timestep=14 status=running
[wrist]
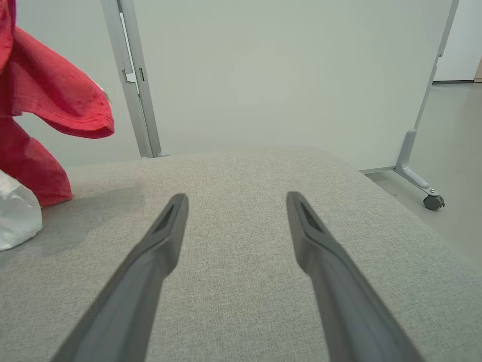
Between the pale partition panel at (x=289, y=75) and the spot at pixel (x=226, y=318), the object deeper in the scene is the pale partition panel at (x=289, y=75).
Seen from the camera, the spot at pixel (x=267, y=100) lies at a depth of 762 mm.
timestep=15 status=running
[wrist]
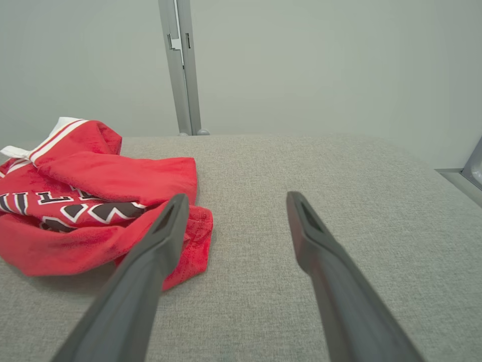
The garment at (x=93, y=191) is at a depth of 204 mm.
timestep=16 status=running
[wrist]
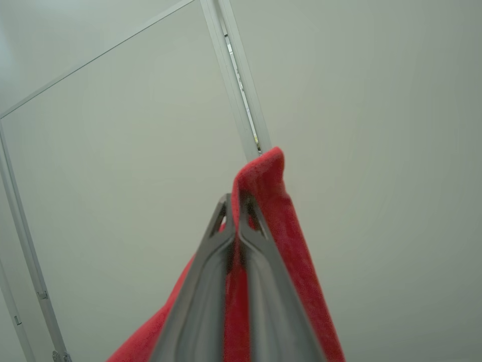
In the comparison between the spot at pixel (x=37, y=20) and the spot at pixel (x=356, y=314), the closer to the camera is the spot at pixel (x=356, y=314).
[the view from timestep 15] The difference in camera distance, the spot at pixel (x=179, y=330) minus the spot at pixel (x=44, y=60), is -431 mm.
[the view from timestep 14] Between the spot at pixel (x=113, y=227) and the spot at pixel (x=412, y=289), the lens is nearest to the spot at pixel (x=412, y=289).
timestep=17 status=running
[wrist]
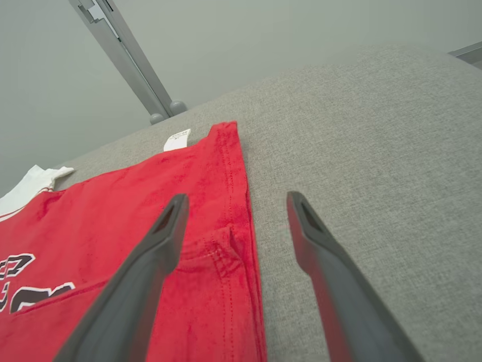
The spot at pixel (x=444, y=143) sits 179 mm from the camera.
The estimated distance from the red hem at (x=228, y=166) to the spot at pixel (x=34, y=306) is 180 mm.
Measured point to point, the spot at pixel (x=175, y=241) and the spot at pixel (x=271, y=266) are 90 mm apart.
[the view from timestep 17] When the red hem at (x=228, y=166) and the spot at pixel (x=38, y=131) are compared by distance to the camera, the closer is the red hem at (x=228, y=166).
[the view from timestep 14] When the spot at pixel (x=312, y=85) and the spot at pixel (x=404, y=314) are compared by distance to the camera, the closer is the spot at pixel (x=404, y=314).
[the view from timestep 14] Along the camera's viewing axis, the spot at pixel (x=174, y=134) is 762 mm out.
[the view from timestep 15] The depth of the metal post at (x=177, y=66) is 627 mm.
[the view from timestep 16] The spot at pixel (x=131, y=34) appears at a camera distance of 708 mm.
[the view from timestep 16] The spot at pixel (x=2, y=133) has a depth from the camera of 888 mm.
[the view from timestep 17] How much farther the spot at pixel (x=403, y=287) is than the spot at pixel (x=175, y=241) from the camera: 48 mm.
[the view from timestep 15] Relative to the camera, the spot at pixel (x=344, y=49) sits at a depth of 622 mm.
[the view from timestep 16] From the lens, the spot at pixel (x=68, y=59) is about 771 mm away.
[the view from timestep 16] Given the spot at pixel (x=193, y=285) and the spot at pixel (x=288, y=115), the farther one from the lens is the spot at pixel (x=288, y=115).
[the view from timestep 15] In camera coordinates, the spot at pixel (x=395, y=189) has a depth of 302 mm.
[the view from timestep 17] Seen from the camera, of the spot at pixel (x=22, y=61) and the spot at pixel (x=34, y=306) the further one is the spot at pixel (x=22, y=61).
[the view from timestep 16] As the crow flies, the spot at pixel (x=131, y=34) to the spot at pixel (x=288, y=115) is 521 mm.
